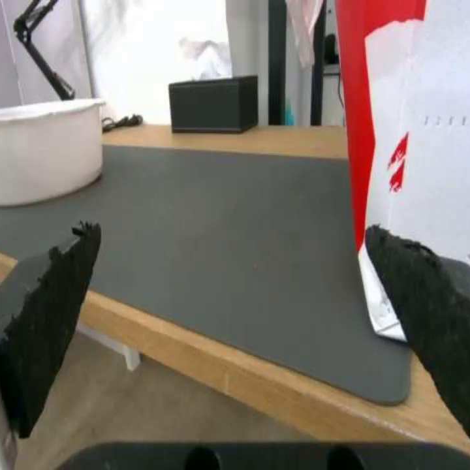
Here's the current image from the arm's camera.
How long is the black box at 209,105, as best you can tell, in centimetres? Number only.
22.7

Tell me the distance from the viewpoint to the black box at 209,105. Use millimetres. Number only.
787

